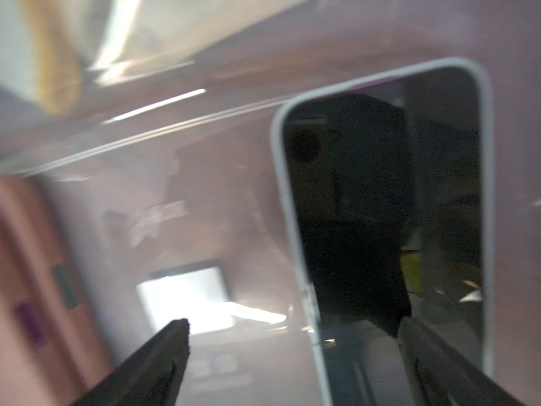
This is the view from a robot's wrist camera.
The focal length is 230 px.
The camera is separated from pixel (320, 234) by 10 cm.
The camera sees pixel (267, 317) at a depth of 11 cm.
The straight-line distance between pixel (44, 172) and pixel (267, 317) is 12 cm.
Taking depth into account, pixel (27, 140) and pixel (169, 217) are 7 cm apart.
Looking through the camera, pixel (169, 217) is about 11 cm away.
